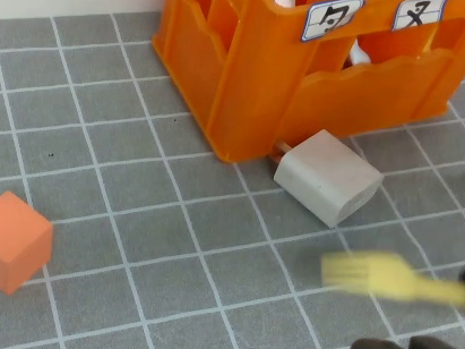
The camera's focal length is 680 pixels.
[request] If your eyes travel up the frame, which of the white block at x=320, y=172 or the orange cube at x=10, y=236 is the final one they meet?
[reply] the white block
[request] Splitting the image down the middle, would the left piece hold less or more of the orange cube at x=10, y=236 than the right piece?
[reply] more
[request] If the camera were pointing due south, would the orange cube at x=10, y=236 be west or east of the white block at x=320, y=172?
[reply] east
